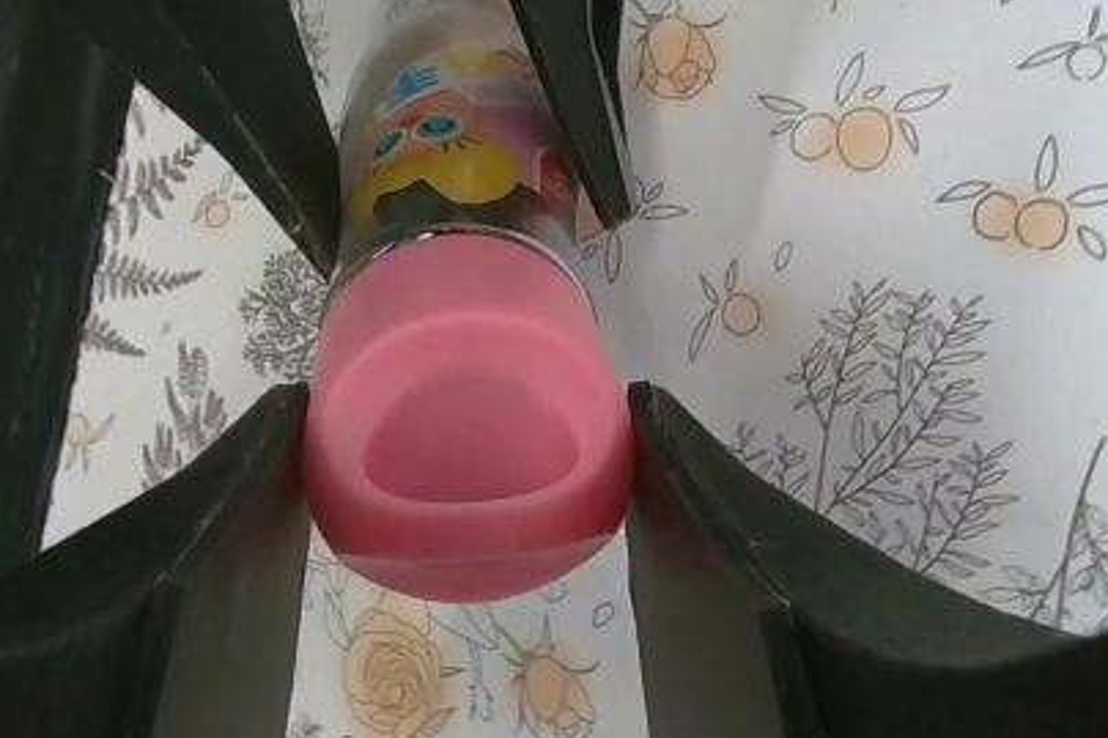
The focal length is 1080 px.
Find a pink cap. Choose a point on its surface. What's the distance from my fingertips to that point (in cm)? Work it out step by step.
Where the fingertips would meet: at (473, 414), depth ≈ 14.9 cm
Pink cap: at (467, 421), depth ≈ 12.8 cm
Ahead = object depth - fingertip depth = 12.8 - 14.9 = -2.1 cm
Right of the fingertips ≈ -0.1 cm
Down from the fingertips ≈ -0.2 cm
Straight-line distance = sqrt(ahead^2 + right^2 + down^2) = sqrt((-2.1)^2 + (-0.1)^2 + (-0.2)^2) = 2.1 cm
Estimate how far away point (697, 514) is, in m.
0.097
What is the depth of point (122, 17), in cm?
16.6
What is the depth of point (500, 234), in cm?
15.3
